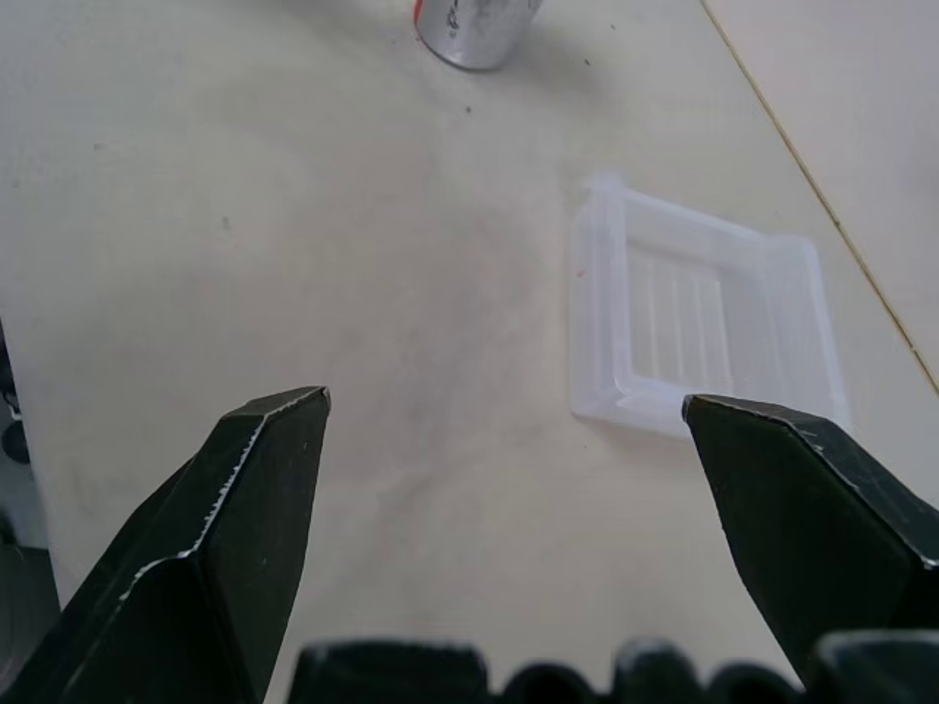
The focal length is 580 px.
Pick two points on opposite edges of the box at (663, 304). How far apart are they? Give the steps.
Physical size ≈ 10.3 cm
Edges: (568, 307), (826, 301)
Apparent size = √((826 - 568)² + (307 - 301)²) = 258 px
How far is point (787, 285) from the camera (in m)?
0.250
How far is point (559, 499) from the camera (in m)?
0.210
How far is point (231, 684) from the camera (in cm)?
6.4
